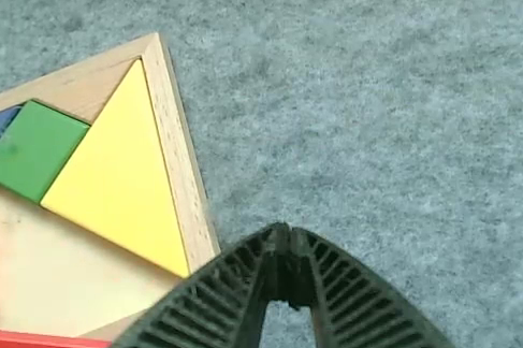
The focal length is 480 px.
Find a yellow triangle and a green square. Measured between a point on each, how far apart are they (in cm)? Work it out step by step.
Yellow triangle: pixel (117, 171), depth ≈ 17.9 cm
Green square: pixel (33, 150), depth ≈ 18.8 cm
Gap in the image plane ≈ 3.7 cm
Depth gap = 18.8 - 17.9 = 0.9 cm
Straight-line distance = sqrt(gap in the image plane^2 + depth gap^2) = sqrt(3.7^2 + 0.9^2) = 3.8 cm
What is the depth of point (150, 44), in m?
0.203
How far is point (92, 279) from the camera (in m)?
0.171
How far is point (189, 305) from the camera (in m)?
0.090
